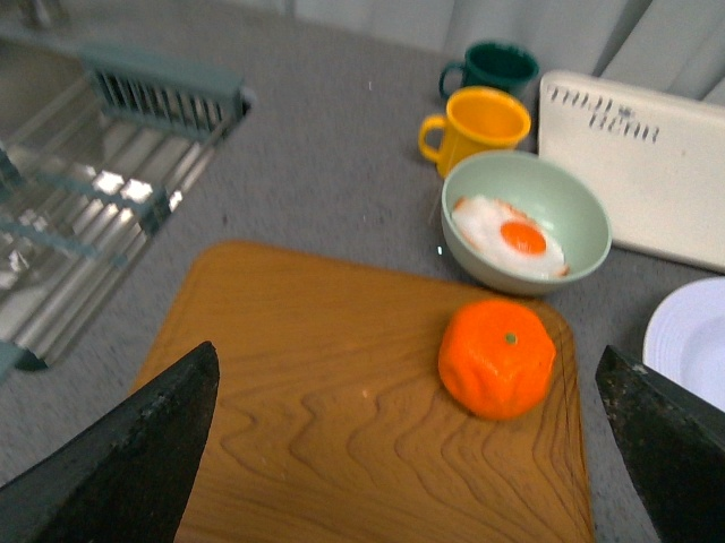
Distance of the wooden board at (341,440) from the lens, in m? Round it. 0.28 meters
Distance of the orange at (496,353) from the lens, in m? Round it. 0.26 meters
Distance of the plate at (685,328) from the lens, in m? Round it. 0.34 meters
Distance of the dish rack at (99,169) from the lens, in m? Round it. 0.50 meters
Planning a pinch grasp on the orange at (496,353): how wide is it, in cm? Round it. 7 centimeters
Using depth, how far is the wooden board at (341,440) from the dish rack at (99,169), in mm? 414 millimeters
